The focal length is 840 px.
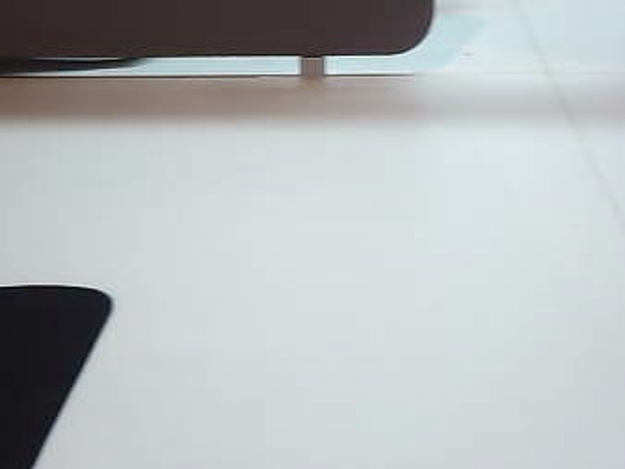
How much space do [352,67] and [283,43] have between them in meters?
0.075

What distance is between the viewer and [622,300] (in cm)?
42.1

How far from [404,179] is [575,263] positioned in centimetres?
13.4

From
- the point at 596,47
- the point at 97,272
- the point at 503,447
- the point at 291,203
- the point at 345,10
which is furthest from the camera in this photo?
the point at 596,47

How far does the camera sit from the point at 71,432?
349 millimetres

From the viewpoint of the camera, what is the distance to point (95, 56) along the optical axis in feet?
2.375

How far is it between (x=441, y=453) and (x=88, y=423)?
0.477 ft

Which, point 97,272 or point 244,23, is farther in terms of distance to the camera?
point 244,23

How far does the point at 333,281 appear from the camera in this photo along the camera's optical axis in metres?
0.443

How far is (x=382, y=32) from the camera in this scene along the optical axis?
693 millimetres

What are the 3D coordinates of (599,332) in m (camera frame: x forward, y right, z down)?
(0.398, 0.134, 0.045)

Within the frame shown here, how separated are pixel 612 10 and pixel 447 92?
30.7 cm

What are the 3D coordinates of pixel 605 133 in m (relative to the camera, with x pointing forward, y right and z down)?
(0.600, 0.208, -0.072)

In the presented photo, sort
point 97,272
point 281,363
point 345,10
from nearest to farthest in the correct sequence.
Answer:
point 281,363
point 97,272
point 345,10

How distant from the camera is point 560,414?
0.351 m

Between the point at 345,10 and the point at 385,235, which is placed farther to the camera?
the point at 345,10

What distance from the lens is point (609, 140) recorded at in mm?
590

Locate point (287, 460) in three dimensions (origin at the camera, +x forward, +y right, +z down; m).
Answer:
(0.332, -0.010, 0.088)

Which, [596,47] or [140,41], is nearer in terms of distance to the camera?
[140,41]

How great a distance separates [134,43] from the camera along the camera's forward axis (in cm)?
71.5

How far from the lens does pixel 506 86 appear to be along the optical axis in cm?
69.2

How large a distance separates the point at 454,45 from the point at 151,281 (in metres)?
0.457

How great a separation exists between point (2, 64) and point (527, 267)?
54.6 centimetres
